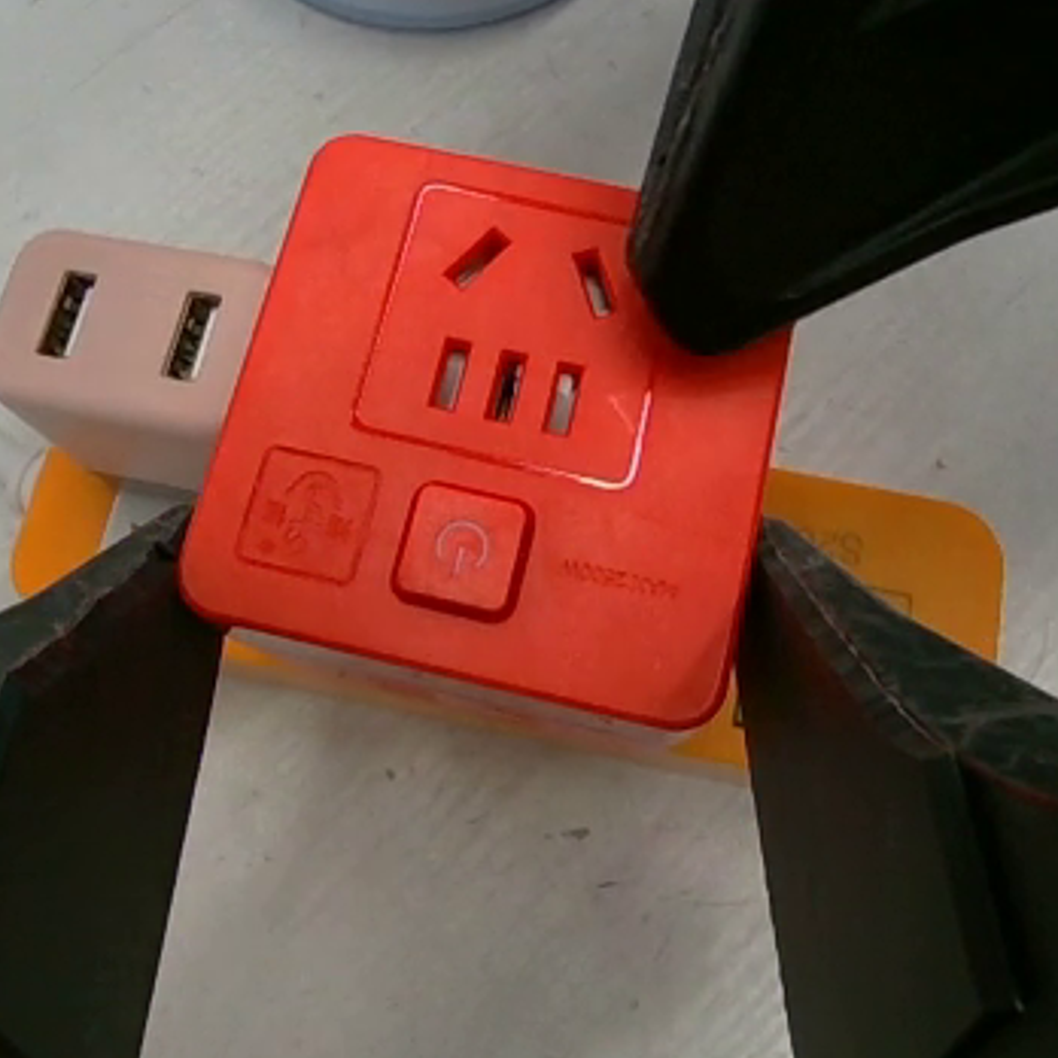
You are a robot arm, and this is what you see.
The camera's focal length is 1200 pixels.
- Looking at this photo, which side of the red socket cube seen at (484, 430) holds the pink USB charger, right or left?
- Left.
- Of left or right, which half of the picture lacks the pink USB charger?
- Right.
